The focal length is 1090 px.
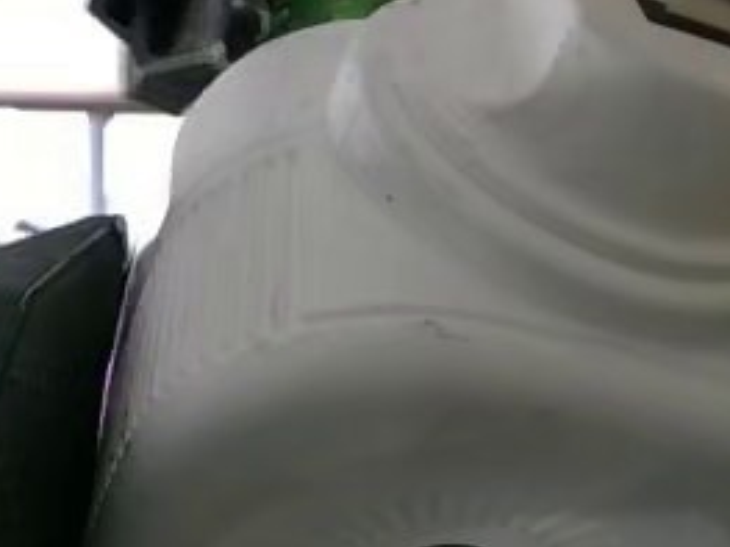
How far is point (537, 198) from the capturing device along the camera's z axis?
7.1 cm

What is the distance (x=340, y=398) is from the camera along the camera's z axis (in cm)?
7.0

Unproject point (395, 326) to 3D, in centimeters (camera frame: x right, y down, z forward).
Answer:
(0.2, 0.3, 7.0)

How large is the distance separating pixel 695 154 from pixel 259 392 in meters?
0.032

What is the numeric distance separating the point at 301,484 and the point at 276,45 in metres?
0.045

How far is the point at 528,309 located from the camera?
7.2cm

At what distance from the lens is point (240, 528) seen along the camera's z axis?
7.9 cm

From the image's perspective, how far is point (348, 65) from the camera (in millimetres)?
81

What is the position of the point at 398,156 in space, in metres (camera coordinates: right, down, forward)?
(0.002, -0.008, 0.074)

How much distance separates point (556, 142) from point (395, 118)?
0.45 inches

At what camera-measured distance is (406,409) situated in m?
0.071

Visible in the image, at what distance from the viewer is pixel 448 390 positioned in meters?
0.070

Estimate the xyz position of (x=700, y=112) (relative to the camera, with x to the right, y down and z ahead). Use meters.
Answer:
(0.021, -0.010, 0.067)

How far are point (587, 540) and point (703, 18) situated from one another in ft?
0.127

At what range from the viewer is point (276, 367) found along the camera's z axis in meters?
0.070

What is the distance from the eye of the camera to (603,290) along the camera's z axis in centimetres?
7.2

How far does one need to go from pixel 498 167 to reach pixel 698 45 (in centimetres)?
1.5

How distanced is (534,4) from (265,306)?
27 millimetres
